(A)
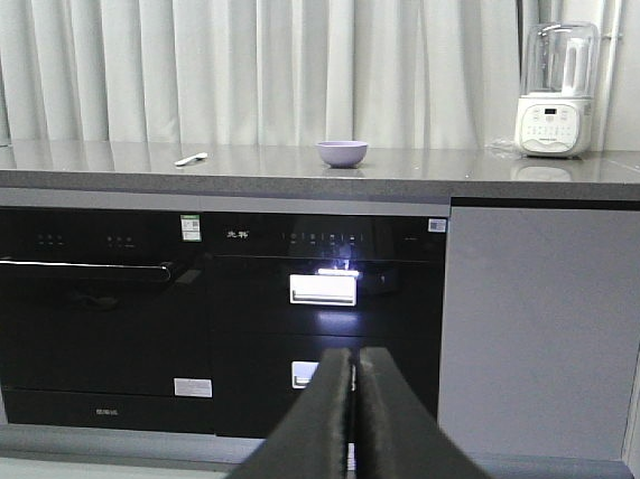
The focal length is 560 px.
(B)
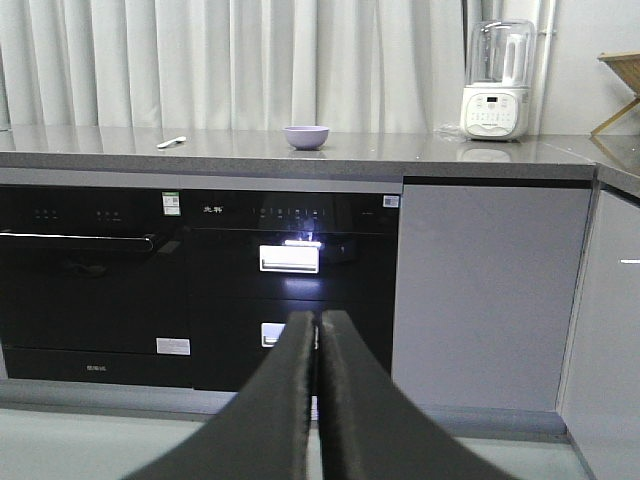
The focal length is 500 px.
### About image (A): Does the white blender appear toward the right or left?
Right.

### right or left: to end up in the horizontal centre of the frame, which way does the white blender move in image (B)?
Left.

